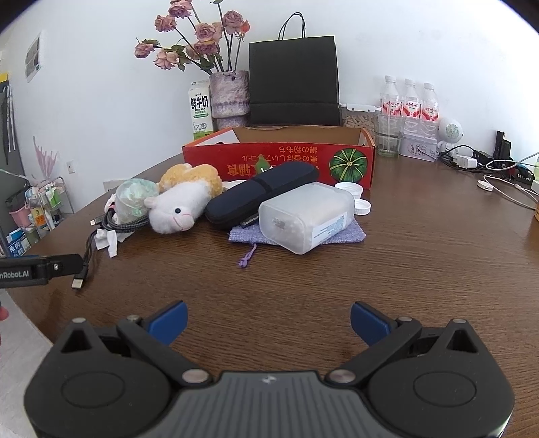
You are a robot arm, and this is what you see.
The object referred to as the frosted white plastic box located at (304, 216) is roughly 9.9 centimeters long.
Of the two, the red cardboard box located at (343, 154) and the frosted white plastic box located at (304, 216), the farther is the red cardboard box.
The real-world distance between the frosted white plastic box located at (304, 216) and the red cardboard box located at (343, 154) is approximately 18.3 centimeters.
